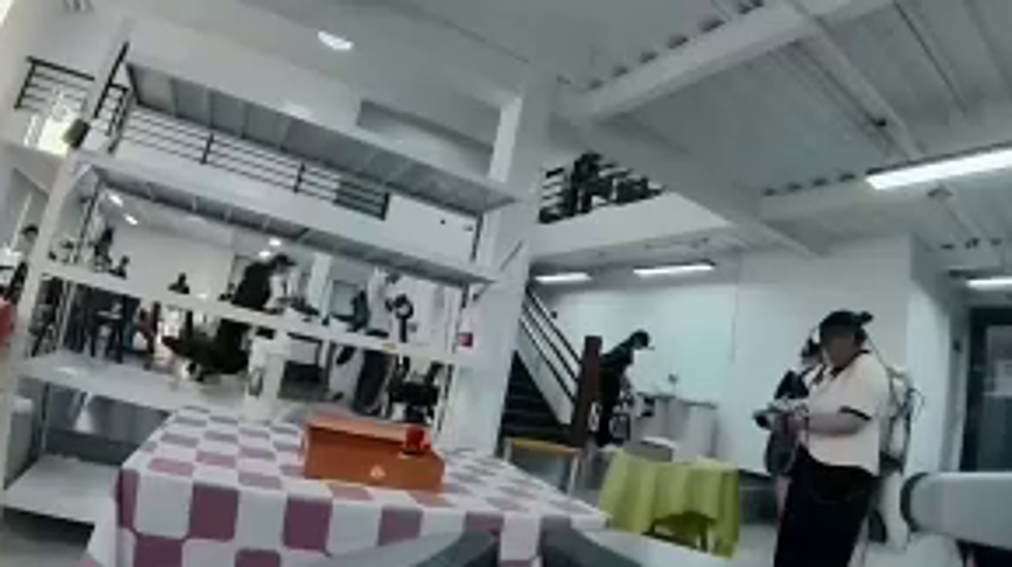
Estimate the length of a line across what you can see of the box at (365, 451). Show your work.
True size ~ 22.8 cm
Opposite edges: (307, 444), (442, 462)
Size in the image = sqrt((442 - 307)**2 + (462 - 444)**2) = 136 px
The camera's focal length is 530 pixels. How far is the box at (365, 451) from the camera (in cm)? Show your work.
Depth = focal length * true size / size in the image = 530 * 22.8 / 136 = 88.9 cm
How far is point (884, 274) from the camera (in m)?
4.33
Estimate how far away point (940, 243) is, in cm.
443.0
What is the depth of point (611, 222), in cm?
561.3
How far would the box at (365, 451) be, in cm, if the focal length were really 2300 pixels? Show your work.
Depth = focal length * true size / size in the image = 2300 * 22.8 / 136 = 385.6 cm
